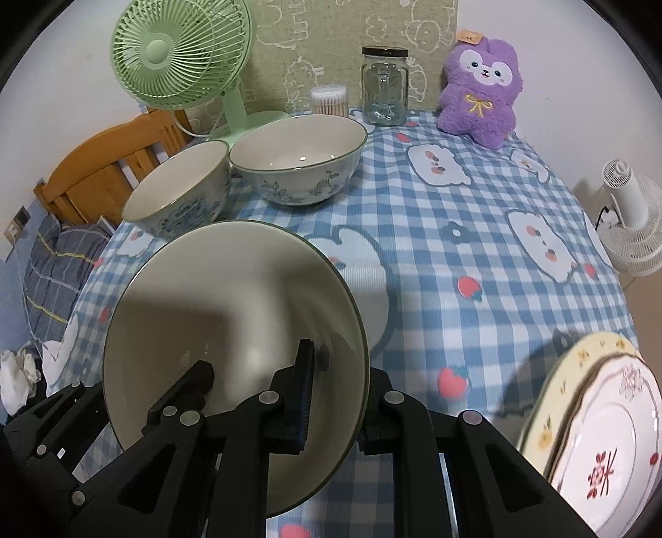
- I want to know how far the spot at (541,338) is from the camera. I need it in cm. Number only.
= 14.8
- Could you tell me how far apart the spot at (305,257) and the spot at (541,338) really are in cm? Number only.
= 19.2
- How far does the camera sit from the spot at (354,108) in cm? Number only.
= 40.5
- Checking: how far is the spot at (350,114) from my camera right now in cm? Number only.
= 39.6
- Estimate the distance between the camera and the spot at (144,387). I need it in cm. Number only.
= 10.1
